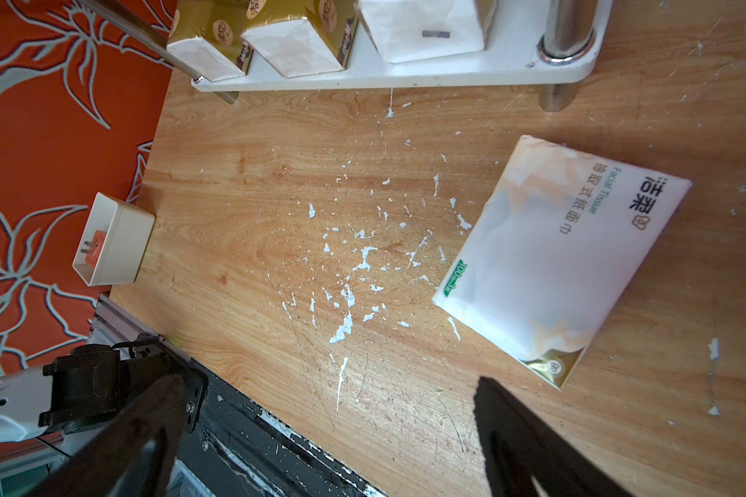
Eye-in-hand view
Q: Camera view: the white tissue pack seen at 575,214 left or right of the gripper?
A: right
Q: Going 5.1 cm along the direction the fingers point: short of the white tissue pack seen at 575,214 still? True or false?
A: true
